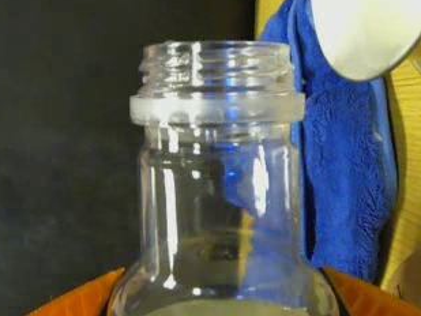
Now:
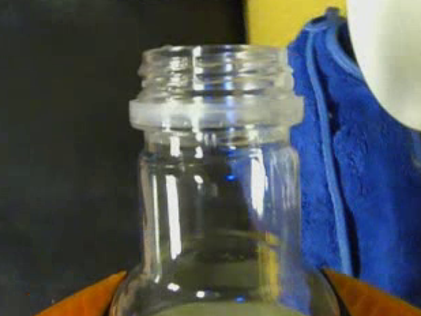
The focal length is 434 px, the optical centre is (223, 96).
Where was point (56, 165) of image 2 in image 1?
[49, 116]
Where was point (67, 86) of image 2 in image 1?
[71, 41]
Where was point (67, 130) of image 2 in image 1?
[65, 83]
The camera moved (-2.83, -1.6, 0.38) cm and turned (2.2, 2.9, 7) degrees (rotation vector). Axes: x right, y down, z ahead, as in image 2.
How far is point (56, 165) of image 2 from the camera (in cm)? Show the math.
Match in image 1: (49, 116)
Lens distortion: too large to triangulate
Estimated depth: about 41.6 cm
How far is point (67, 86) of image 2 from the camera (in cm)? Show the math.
Match in image 1: (71, 41)
Lens distortion: too large to triangulate
Estimated depth: about 42.5 cm
